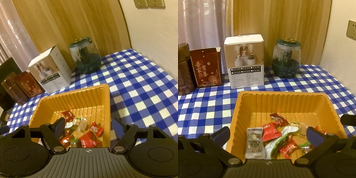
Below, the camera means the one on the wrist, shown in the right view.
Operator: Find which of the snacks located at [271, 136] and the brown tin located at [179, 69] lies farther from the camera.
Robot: brown tin
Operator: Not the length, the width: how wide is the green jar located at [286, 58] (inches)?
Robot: 4.9
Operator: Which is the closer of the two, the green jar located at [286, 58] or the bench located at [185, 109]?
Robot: bench
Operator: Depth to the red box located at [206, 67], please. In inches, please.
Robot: 15.4
